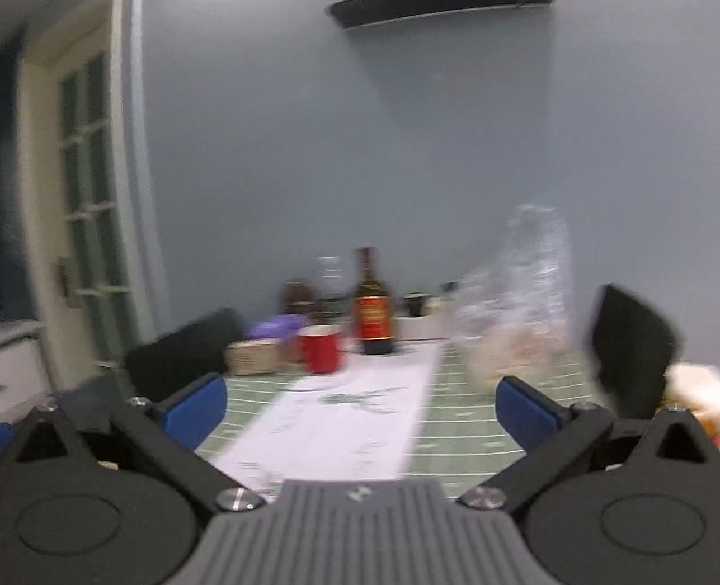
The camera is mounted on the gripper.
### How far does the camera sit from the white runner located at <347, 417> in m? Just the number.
0.690

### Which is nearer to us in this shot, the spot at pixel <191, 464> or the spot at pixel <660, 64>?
spot at pixel <191, 464>

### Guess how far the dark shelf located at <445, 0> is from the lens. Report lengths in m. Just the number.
0.835

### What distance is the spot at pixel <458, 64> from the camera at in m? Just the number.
0.932

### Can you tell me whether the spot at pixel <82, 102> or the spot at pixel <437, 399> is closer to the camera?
spot at pixel <437, 399>

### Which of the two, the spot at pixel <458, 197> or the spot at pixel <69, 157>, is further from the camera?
spot at pixel <69, 157>

